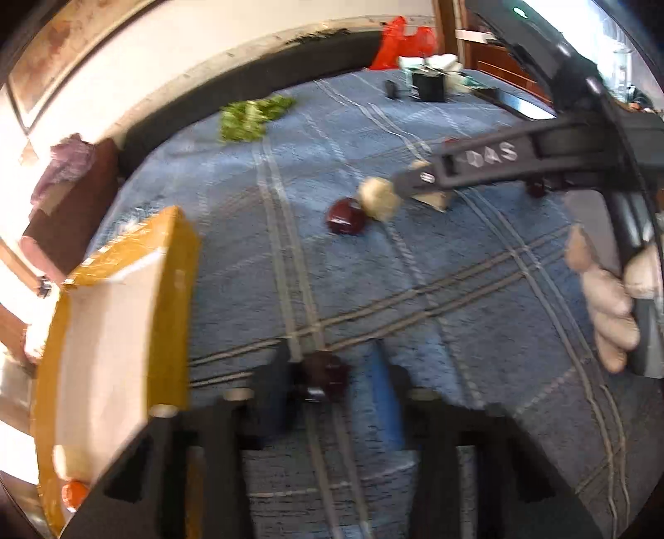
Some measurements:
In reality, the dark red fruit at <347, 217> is 2.9cm wide.
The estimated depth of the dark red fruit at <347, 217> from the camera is 16.8cm.
